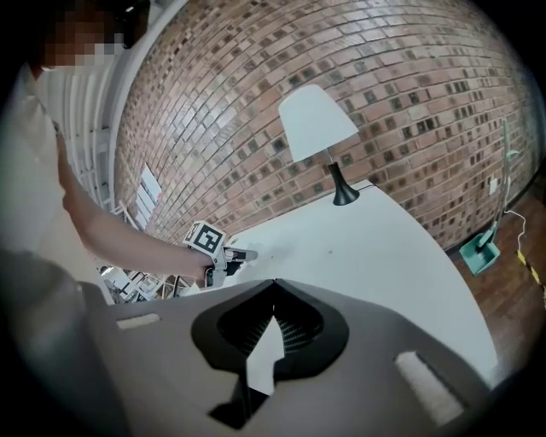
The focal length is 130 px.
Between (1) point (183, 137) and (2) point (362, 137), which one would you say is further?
(1) point (183, 137)

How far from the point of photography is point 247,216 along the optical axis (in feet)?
2.371

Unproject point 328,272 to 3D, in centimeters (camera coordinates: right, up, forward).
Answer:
(10.5, -10.8, 23.0)

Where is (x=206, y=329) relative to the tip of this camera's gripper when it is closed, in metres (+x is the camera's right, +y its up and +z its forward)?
(-0.021, 0.006, -0.067)

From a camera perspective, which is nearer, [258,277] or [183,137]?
[258,277]

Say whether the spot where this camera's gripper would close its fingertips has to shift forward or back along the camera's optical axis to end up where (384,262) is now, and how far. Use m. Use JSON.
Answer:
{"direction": "forward", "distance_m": 0.065}

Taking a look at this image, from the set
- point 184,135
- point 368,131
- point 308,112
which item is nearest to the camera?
point 308,112

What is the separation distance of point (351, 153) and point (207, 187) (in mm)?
749

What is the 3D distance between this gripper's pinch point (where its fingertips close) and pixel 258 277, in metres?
0.254

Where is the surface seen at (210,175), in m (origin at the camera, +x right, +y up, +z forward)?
(-0.357, 0.235, 0.654)

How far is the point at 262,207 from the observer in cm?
66.7

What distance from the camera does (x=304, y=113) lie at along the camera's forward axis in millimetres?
267

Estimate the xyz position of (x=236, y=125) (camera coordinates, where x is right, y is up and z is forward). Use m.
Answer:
(-0.167, 0.411, 0.486)

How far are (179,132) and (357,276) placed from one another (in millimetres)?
989

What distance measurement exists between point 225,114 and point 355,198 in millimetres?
641

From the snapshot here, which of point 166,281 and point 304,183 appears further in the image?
point 166,281

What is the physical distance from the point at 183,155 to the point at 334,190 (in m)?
0.854

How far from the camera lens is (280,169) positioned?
0.541 meters

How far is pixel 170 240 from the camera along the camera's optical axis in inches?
48.07

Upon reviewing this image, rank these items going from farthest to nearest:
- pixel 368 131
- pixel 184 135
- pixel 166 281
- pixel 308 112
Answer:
pixel 166 281
pixel 184 135
pixel 368 131
pixel 308 112

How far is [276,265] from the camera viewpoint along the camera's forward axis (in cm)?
34.0

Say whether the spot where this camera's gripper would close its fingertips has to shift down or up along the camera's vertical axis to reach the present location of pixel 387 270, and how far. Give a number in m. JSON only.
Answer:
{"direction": "down", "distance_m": 0.033}

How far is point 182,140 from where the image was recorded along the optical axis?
58.6 centimetres

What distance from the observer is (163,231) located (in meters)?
1.184

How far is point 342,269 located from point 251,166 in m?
0.543

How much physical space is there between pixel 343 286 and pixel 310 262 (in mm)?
99

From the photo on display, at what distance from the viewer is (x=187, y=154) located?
0.623 m
